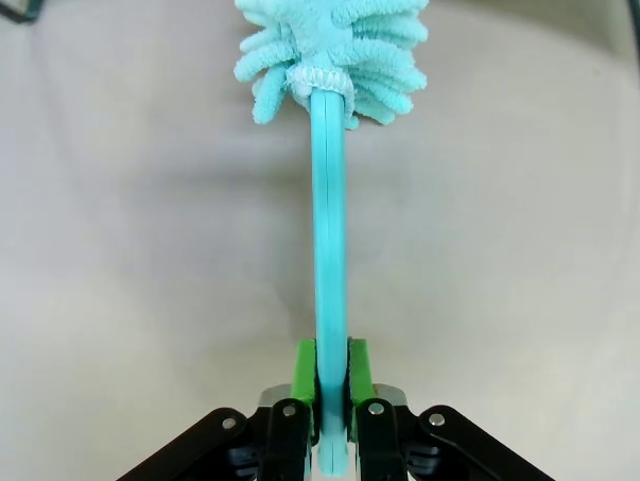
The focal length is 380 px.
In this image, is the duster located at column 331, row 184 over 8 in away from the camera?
no

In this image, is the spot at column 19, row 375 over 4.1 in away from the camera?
yes

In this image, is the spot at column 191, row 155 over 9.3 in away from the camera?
no

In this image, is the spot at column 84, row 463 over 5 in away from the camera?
yes

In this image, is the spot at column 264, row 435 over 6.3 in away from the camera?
no

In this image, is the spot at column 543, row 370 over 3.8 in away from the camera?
yes

